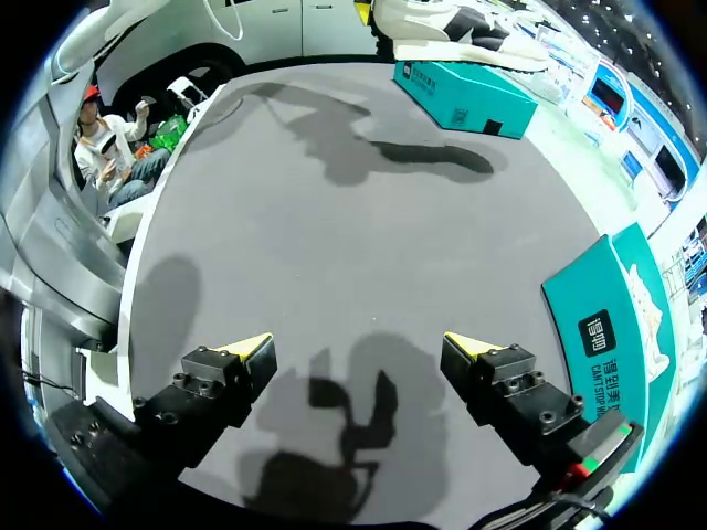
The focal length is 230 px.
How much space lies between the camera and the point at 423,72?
0.45 metres

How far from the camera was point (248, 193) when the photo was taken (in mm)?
331

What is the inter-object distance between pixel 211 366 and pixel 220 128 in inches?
23.25

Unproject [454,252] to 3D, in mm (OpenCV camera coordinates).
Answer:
(132, -4, 294)

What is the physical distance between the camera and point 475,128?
0.47 m

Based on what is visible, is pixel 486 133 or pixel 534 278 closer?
pixel 534 278

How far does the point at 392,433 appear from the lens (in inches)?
7.24

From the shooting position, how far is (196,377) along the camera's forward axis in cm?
5.9

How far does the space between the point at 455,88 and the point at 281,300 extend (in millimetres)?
519

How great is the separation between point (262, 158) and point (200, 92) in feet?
6.01

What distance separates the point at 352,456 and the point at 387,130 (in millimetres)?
537

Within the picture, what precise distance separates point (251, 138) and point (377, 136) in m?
0.26

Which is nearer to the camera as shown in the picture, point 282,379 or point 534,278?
point 282,379

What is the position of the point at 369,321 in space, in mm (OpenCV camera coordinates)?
(15, 72, 245)

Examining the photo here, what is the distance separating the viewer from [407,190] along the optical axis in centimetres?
34.7

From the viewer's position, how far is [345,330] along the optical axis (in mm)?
239

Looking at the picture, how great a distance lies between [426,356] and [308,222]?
22.1 centimetres

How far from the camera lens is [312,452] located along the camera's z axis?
0.17 meters

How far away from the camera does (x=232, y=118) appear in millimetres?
468

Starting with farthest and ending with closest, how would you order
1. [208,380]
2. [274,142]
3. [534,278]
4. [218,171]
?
[274,142], [218,171], [534,278], [208,380]

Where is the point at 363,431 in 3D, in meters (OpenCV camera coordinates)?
(0.008, 0.176, 0.185)

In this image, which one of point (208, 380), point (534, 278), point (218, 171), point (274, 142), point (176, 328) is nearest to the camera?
point (208, 380)

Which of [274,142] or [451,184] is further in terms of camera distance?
[274,142]
